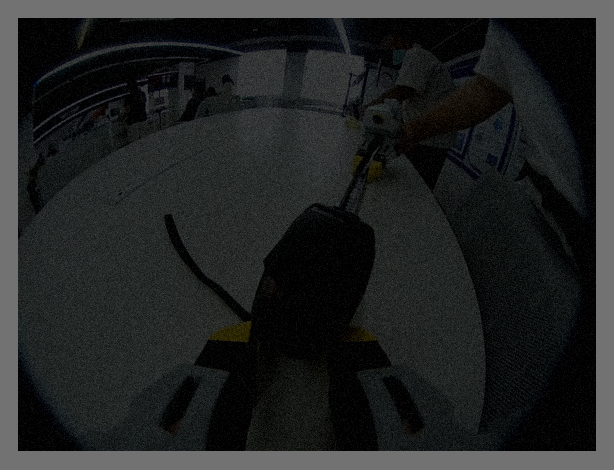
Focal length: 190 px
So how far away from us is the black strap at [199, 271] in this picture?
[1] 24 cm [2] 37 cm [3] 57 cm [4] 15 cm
[4] 15 cm
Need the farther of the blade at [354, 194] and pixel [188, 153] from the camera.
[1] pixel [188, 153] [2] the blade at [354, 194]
[1] pixel [188, 153]
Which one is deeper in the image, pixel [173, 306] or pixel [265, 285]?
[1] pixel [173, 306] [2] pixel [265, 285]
[1] pixel [173, 306]
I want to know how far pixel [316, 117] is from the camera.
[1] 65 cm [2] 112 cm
[2] 112 cm
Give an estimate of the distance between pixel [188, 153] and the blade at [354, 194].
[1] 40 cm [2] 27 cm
[1] 40 cm
